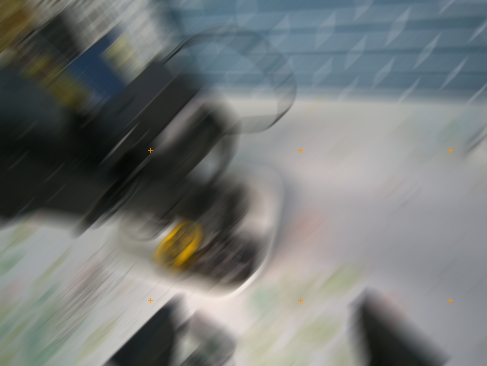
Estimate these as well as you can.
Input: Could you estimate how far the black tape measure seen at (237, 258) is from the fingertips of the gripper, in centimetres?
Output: 20.3 cm.
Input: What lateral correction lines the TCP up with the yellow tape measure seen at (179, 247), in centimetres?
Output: Left 13.3 cm.
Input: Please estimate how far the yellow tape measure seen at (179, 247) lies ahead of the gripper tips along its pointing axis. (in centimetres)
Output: 18.7 cm.
